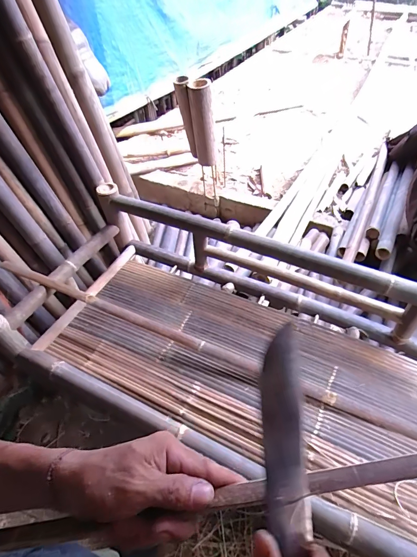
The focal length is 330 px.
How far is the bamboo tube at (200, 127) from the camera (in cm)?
166.3
